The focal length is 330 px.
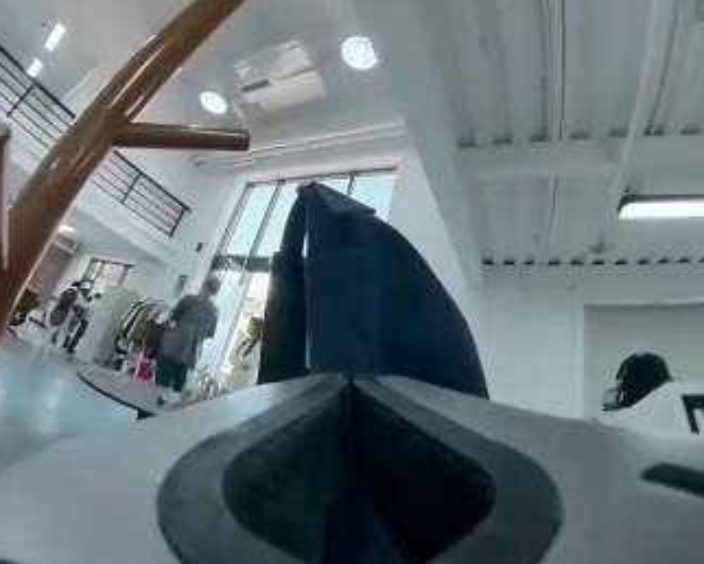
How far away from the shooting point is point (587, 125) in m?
1.60

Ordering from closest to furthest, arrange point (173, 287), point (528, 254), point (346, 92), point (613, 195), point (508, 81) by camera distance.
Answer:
point (508, 81)
point (613, 195)
point (528, 254)
point (346, 92)
point (173, 287)

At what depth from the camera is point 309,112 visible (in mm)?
4650

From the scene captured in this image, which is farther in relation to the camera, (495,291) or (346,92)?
(346,92)

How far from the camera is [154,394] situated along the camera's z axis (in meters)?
1.45

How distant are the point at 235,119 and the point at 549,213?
498.5cm

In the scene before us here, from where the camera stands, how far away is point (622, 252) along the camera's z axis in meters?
2.89

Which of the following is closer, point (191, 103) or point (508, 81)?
point (508, 81)

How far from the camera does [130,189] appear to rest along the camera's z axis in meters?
4.65

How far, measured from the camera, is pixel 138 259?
17.760 ft

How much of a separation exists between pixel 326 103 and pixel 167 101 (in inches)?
109.54

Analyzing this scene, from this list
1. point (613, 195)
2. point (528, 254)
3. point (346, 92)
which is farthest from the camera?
point (346, 92)

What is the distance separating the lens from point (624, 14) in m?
0.93

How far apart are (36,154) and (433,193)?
17.359ft

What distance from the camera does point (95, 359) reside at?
4.21 meters

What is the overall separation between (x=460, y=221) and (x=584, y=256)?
1.70 meters

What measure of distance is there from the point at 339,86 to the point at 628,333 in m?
4.79

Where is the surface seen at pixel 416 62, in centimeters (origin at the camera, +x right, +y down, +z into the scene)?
(32.7, -105.7, 136.4)

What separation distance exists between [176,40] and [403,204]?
413.1 centimetres

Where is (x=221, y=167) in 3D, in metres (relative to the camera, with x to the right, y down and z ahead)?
(-2.393, -2.035, 5.513)

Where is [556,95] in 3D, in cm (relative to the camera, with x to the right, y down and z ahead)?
(114.9, -97.8, 146.3)

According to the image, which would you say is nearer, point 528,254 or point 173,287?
point 528,254

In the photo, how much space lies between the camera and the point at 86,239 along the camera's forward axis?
5451 millimetres
